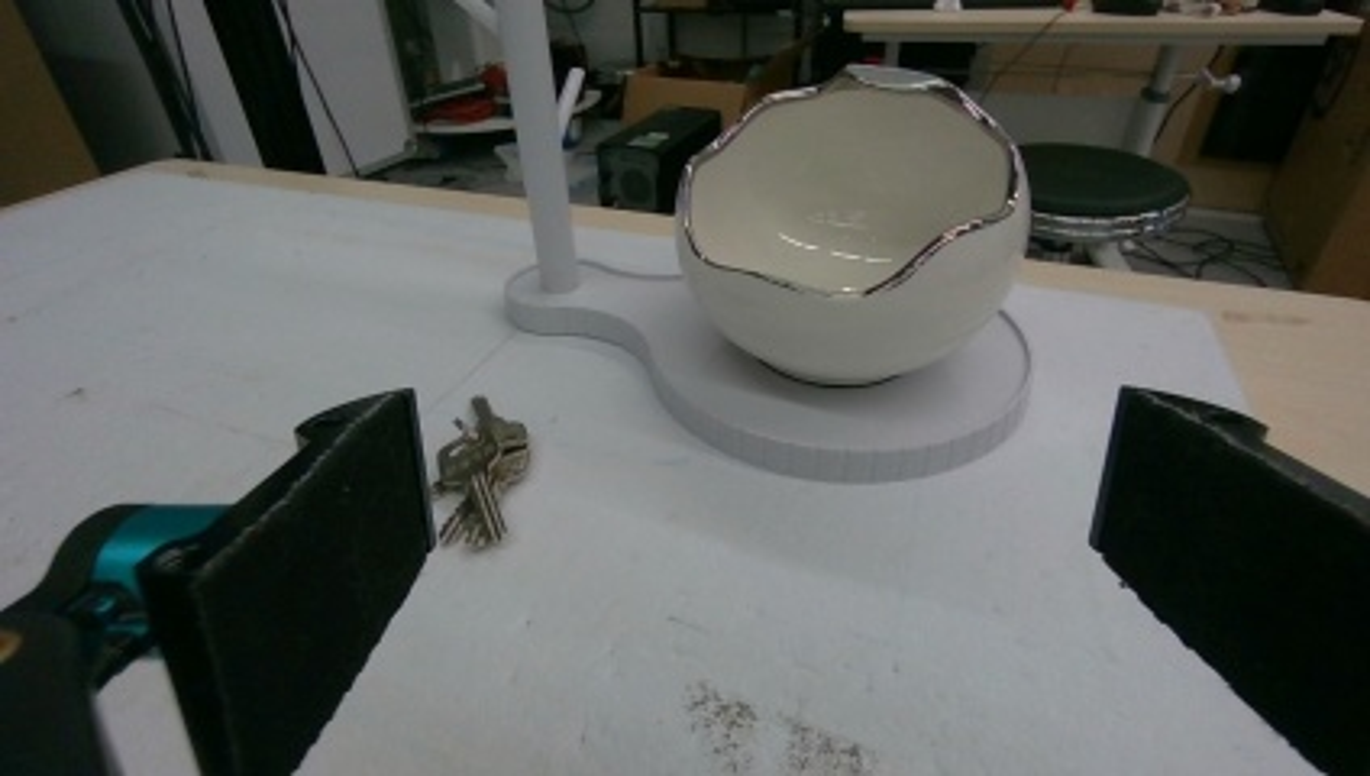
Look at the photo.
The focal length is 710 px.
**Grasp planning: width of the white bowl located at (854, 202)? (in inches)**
roughly 4.9 in

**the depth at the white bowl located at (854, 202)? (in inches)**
roughly 12.6 in

